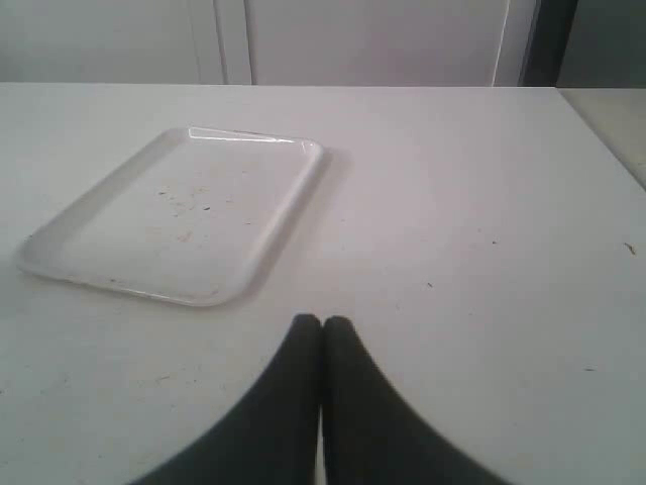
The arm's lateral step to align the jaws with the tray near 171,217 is 130 mm to the left.
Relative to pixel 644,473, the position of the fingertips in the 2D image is higher.
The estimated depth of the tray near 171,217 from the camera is 445 mm.
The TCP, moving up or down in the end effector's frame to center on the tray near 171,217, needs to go 80 mm down.
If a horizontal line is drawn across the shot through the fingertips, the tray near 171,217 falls above it.
